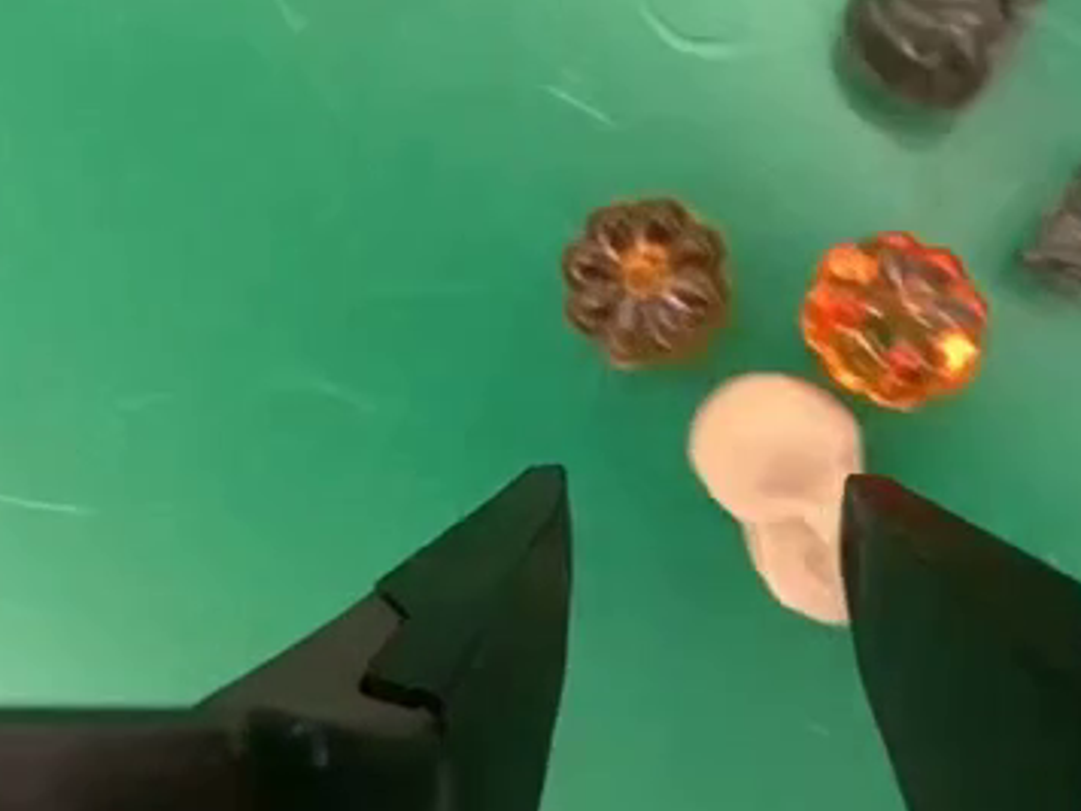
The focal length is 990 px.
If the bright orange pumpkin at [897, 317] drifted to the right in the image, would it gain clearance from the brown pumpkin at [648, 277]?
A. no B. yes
B
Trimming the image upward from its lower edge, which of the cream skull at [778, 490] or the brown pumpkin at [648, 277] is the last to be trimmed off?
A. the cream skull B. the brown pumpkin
B
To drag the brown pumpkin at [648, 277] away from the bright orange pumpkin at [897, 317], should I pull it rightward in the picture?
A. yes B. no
B
